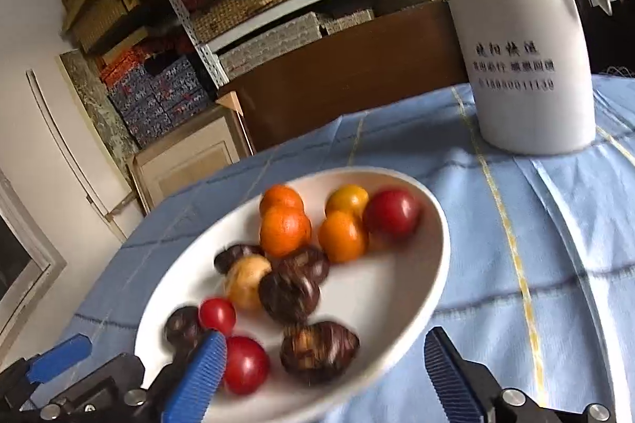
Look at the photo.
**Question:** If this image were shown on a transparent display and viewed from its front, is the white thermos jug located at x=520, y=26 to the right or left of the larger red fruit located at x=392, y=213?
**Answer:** right

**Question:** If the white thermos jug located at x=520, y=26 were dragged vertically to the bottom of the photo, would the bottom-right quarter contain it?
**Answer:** yes

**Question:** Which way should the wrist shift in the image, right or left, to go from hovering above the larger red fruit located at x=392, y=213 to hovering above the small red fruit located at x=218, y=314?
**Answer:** left

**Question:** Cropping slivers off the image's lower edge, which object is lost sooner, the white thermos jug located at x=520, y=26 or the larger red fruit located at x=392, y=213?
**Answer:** the larger red fruit

